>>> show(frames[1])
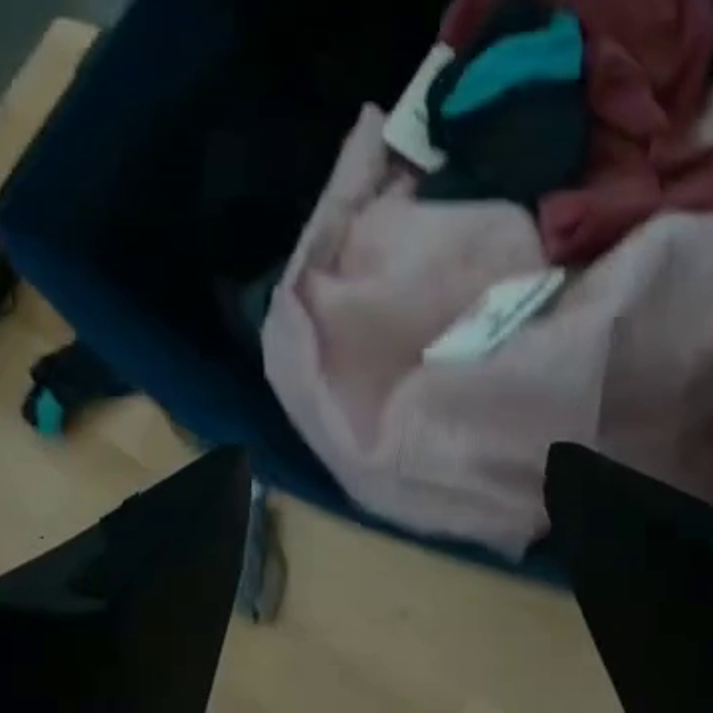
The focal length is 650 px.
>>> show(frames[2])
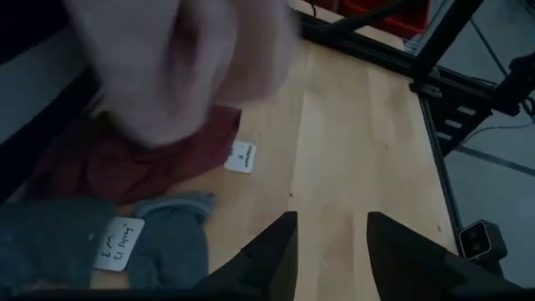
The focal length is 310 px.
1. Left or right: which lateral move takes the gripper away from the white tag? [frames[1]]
left
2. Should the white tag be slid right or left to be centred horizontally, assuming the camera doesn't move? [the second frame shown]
right
